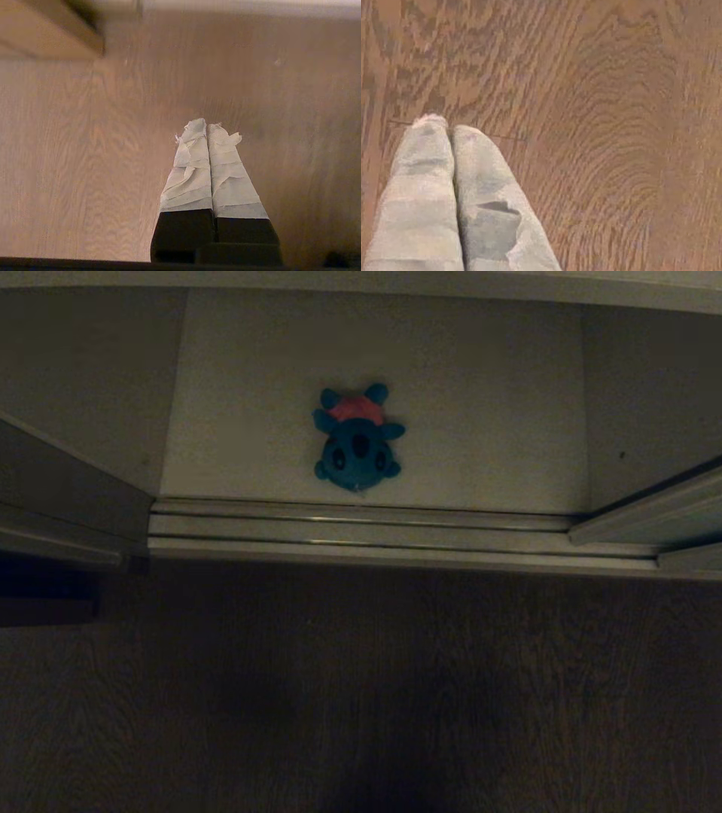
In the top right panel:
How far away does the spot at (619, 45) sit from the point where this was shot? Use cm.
Approx. 59.7 centimeters

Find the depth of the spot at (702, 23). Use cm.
Approx. 61.8 centimeters

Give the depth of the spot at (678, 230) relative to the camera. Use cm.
Approx. 61.6 centimeters

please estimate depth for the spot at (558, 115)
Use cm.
Approx. 58.3 centimeters

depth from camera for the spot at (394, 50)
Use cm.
Approx. 54.5 centimeters

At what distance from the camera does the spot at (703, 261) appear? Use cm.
Approx. 62.4 centimeters

